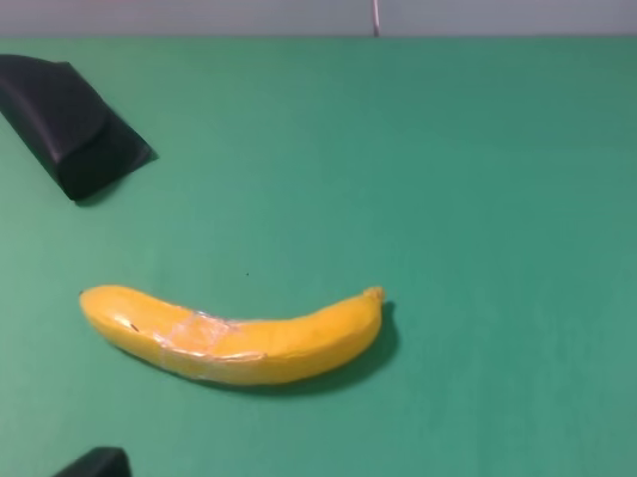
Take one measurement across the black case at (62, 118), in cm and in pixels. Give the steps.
True size ≈ 6.4 cm
Endpoints: (28, 147), (95, 91)
Apparent size = √((95 - 28)² + (147 - 91)²) = 87 px
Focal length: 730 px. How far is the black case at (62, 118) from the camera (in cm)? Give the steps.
Distance = focal length × true size / apparent size = 730 × 6.4 / 87 = 53.7 cm
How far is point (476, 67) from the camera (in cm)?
61.5
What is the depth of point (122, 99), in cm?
60.6
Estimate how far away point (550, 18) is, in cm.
62.8
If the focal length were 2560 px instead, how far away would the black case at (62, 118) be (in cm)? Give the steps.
Distance = focal length × true size / apparent size = 2560 × 6.4 / 87 = 188.3 cm
